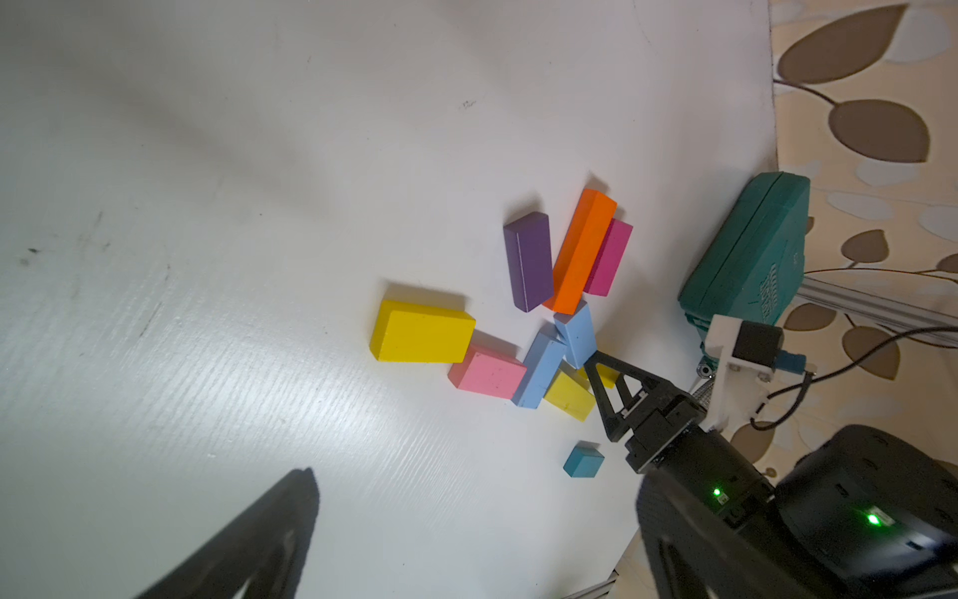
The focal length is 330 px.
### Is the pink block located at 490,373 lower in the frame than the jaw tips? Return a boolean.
false

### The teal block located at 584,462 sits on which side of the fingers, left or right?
right

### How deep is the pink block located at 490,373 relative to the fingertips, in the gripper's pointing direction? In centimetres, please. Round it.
13cm

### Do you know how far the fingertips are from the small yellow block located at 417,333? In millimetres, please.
108mm

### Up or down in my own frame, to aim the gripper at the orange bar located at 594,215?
up

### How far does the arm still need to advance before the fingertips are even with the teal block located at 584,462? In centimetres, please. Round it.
20cm

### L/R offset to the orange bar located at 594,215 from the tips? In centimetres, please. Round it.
right 9cm

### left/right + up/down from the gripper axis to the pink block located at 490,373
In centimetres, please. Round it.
right 1cm, down 7cm

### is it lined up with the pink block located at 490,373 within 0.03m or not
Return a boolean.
false

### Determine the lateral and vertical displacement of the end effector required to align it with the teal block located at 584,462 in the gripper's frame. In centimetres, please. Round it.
right 12cm, down 25cm

